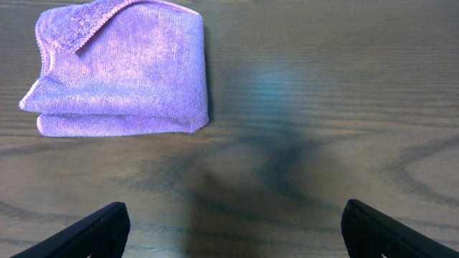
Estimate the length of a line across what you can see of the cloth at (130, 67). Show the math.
Physical size: about 14.9 cm
Endpoints: (42, 69), (204, 66)
Size in the image = sqrt((204 - 42)^2 + (69 - 66)^2) = 162 px
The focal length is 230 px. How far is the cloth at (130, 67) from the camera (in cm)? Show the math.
Distance = focal length * physical size / size in the image = 230 * 14.9 / 162 = 21.2 cm
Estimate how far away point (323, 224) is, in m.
0.182
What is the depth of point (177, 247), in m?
0.178
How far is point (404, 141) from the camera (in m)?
0.209
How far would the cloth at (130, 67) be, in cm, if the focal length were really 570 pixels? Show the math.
Distance = focal length * physical size / size in the image = 570 * 14.9 / 162 = 52.4 cm
